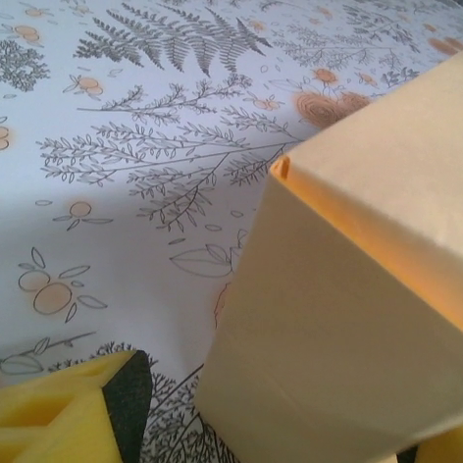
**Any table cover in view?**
Yes

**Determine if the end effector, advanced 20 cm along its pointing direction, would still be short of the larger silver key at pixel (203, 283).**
Not in view

